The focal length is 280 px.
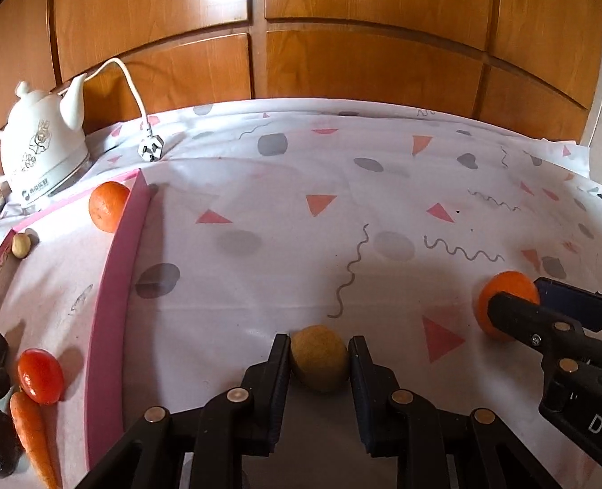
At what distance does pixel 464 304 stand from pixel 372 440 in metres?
0.117

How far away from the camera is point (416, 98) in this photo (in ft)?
1.271

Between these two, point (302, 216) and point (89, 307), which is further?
point (302, 216)

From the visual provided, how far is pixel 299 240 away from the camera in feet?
0.594

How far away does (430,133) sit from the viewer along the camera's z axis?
1.172 ft

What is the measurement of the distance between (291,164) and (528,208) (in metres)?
0.269

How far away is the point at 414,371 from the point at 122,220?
187 mm

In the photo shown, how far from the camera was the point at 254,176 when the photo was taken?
24.4 cm

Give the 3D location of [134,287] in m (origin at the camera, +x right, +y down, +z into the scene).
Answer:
(-0.102, 0.024, 0.145)

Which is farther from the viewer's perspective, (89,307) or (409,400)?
(89,307)

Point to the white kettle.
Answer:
[38, 151]

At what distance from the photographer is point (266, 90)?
0.386 m

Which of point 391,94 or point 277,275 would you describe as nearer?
point 277,275

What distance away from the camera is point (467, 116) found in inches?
15.67

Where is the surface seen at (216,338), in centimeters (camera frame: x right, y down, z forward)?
(-4.2, 4.5, 12.3)

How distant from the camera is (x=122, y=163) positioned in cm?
30.7

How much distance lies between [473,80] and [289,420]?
543 millimetres

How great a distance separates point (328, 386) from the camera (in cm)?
9.9
